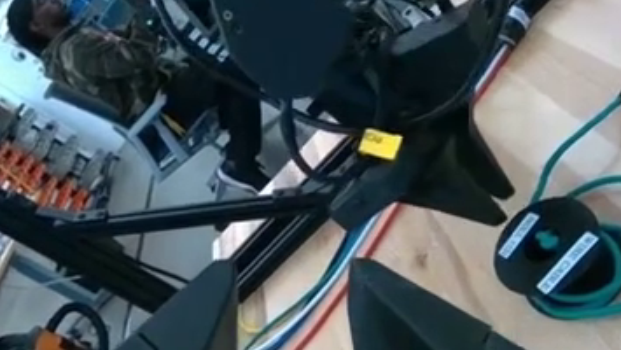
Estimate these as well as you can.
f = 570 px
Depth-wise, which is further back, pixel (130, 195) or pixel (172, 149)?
pixel (130, 195)
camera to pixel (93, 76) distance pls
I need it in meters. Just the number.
2.36
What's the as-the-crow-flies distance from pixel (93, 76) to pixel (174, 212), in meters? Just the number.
1.98
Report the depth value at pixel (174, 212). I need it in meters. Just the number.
0.61
